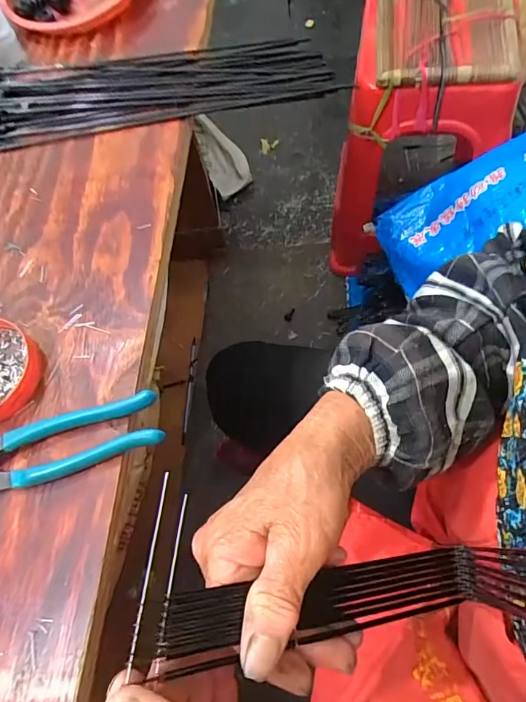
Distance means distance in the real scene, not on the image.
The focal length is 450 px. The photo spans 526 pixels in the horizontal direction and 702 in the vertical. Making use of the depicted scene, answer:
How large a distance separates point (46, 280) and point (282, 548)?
0.300 meters

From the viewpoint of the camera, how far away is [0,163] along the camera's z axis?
453 mm

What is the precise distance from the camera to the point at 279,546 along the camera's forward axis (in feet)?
0.644

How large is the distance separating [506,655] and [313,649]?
5.30 inches

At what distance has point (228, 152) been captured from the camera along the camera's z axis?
4.682 ft

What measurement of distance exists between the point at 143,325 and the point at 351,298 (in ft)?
2.977

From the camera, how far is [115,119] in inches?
17.85

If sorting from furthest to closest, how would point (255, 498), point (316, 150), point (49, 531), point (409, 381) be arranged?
point (316, 150) > point (49, 531) > point (409, 381) > point (255, 498)

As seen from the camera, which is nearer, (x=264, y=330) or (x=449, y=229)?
(x=449, y=229)

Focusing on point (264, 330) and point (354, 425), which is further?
point (264, 330)

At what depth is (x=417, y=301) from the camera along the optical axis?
0.320m

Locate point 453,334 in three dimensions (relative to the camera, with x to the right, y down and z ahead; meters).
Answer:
(0.119, -0.010, 0.271)

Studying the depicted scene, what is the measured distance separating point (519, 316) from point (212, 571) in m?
0.229

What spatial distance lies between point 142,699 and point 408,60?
99.0 cm

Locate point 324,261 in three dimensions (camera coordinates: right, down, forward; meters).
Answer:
(0.181, -0.248, 1.291)

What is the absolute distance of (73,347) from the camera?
35.2 centimetres

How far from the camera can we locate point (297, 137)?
1.497m

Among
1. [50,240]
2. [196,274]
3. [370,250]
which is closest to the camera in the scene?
[50,240]

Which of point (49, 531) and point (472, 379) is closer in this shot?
point (472, 379)

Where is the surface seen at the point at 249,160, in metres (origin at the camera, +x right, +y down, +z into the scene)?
(-0.032, -0.594, 1.504)

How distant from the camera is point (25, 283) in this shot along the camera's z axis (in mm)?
388

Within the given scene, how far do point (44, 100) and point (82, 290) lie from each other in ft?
0.678

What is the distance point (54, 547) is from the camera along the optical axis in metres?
0.291
